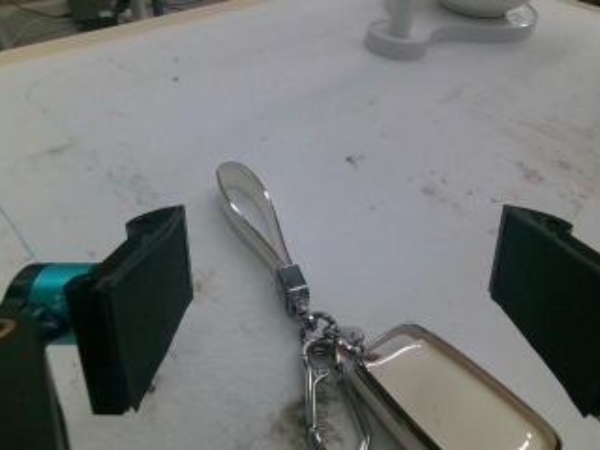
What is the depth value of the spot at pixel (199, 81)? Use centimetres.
Looks like 31.4 cm.
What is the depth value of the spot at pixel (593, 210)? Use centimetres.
Looks like 23.7 cm.
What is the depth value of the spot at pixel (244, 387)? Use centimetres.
Looks like 15.3 cm.
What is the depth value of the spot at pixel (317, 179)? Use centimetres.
Looks like 24.1 cm.
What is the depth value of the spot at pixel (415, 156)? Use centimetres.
Looks like 26.3 cm.
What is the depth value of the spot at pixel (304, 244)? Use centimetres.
Looks like 20.5 cm.
